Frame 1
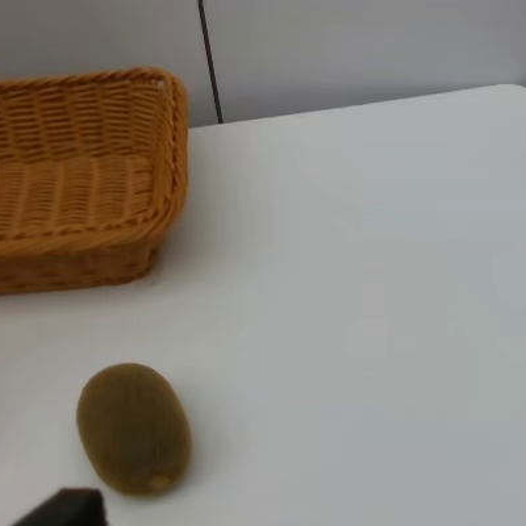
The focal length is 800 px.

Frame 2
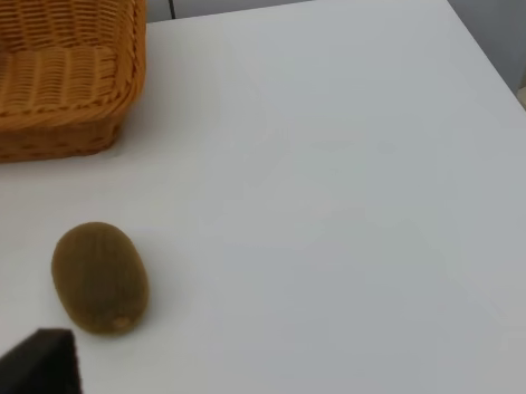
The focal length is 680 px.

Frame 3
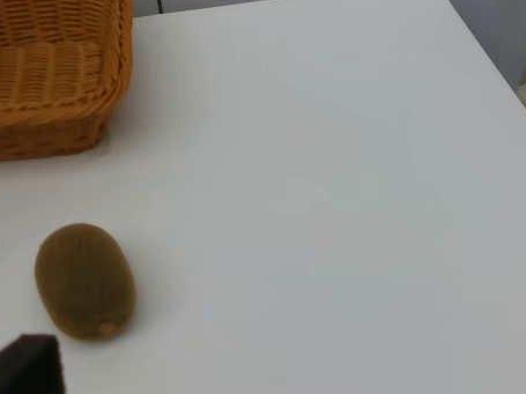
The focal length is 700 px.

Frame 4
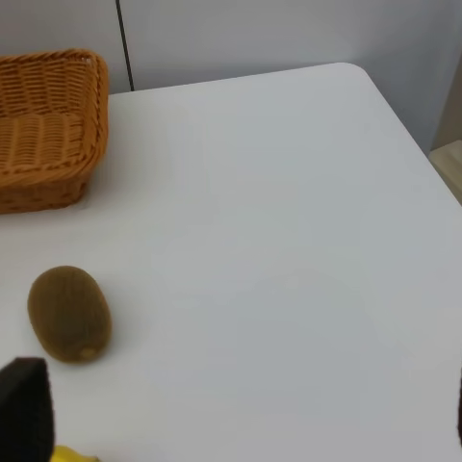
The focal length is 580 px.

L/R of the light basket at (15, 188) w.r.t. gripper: Left.
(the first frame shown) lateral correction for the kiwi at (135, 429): Left.
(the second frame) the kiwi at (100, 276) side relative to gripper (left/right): Left.
